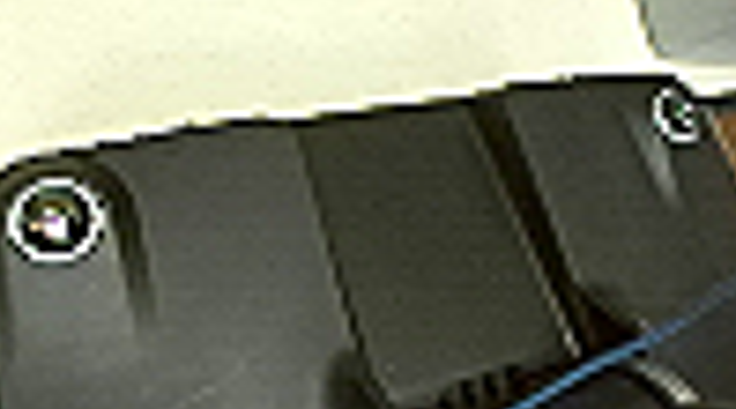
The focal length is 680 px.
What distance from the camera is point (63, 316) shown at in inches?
16.89

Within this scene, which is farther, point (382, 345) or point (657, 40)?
point (657, 40)

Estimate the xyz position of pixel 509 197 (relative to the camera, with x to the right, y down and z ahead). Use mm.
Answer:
(123, -7, 585)

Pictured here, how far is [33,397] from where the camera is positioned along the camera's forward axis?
41.4 cm

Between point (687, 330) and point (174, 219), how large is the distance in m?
0.421

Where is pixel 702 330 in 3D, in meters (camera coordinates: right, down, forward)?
(0.280, 0.106, 0.565)

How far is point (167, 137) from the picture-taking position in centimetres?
48.2

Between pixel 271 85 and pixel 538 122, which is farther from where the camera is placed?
pixel 271 85

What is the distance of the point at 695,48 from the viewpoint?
1.011m

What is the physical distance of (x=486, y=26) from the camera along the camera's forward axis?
3.093 feet

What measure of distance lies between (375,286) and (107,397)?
0.661ft

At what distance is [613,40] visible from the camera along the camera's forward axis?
3.327 ft

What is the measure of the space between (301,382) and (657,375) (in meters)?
0.236

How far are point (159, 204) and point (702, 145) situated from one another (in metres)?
0.496

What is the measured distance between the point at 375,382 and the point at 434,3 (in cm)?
59.7

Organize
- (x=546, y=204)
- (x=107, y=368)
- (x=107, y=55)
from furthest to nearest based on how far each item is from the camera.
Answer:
(x=107, y=55) → (x=546, y=204) → (x=107, y=368)

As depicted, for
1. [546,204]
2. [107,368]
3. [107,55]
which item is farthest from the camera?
[107,55]

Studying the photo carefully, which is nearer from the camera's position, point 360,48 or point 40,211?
point 40,211

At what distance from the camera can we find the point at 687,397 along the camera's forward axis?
43.3 cm

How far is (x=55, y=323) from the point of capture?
1.400 feet

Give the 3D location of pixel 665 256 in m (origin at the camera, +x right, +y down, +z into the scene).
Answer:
(0.257, 0.045, 0.580)

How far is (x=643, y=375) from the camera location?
17.55 inches

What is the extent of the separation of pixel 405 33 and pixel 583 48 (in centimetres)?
28.7
